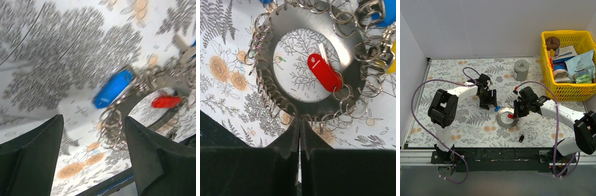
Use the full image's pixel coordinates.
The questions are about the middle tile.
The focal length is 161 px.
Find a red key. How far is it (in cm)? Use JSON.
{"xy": [323, 73], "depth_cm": 17.4}
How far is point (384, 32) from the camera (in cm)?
14.2
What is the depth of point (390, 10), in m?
0.132
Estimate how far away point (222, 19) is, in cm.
21.1
